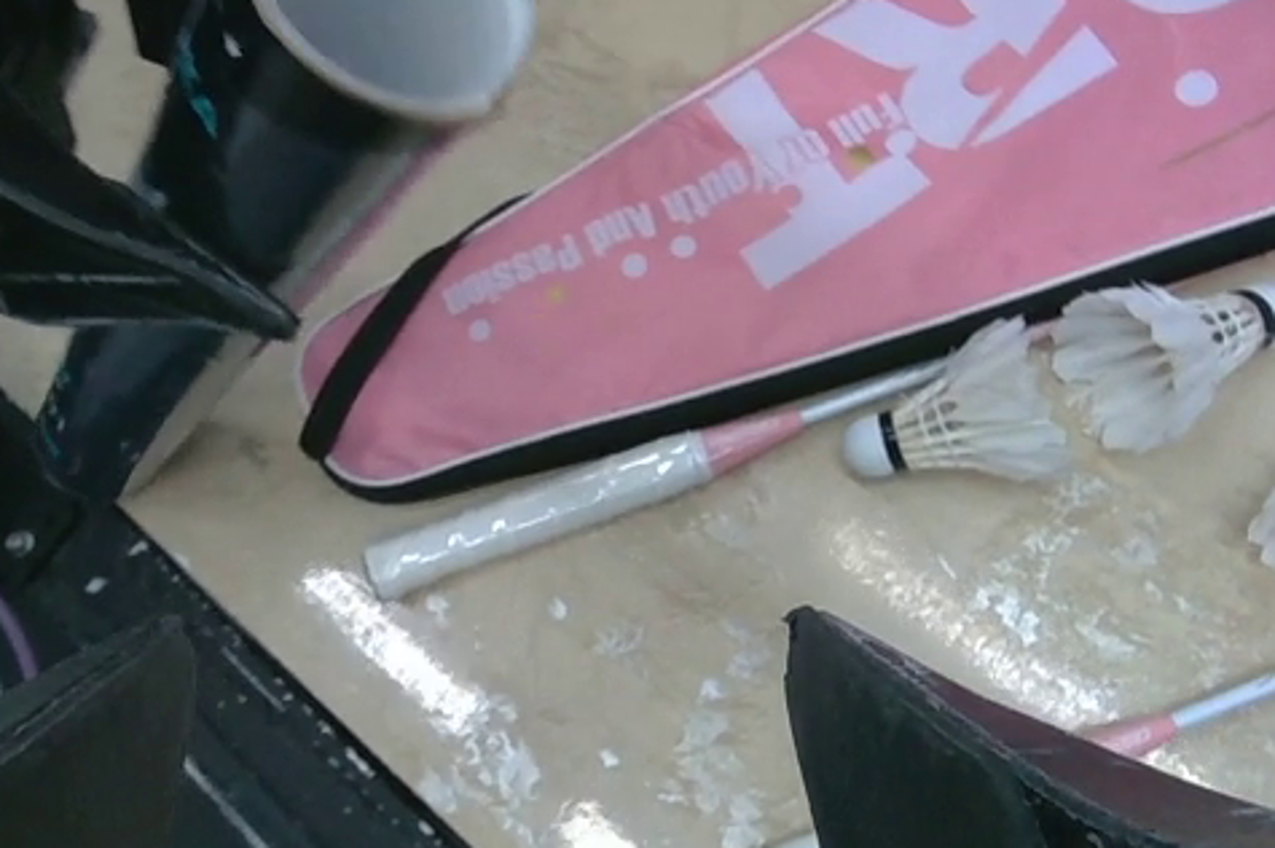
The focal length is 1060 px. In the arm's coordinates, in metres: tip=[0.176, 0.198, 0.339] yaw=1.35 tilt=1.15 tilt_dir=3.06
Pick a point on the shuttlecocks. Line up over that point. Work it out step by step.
Shuttlecocks: at (973, 411)
Spot straight below the gripper: (712, 726)
Error right in the picture ≈ 0.110 m
Error up in the picture ≈ 0.117 m
Picture right, in the arm's axes = (cos(yaw), sin(yaw)) = (cos(1.35), sin(1.35)) = (0.219, 0.976)
Picture up, in the arm's axes = (-sin(yaw), cos(yaw)) = (-0.976, 0.219)
Move = error right × picture right + error up × picture up = 0.110 × (0.219, 0.976) + 0.117 × (-0.976, 0.219) = (-0.090, 0.133) m
New position = tip + move = (0.176, 0.198) + (-0.090, 0.133) = (0.086, 0.331) m
Length of the move = √((-0.090)² + 0.133²) = 0.161 m
Lined up to begin with (within 0.02 m)? 0.161 ≥ 0.02, so no
